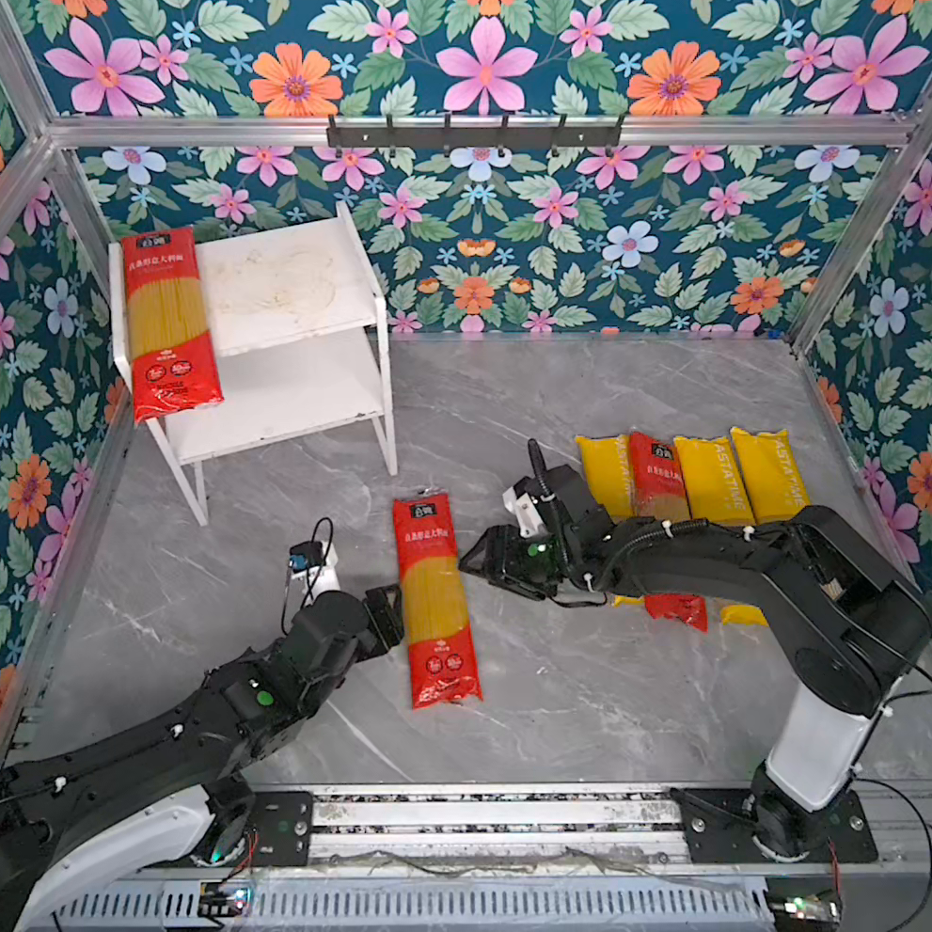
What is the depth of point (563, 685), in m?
0.858
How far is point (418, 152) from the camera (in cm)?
99.7
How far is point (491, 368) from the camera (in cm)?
121.0
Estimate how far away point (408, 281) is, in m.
1.185
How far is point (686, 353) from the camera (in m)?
1.227
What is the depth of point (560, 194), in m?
1.051
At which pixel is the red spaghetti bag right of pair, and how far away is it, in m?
(172, 355), 0.721 m
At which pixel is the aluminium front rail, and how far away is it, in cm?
(642, 829), 76.4 cm
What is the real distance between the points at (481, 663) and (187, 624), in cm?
39.2
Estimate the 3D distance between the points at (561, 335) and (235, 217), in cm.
59.7
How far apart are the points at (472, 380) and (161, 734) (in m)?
0.751
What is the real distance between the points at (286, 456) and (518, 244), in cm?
50.5
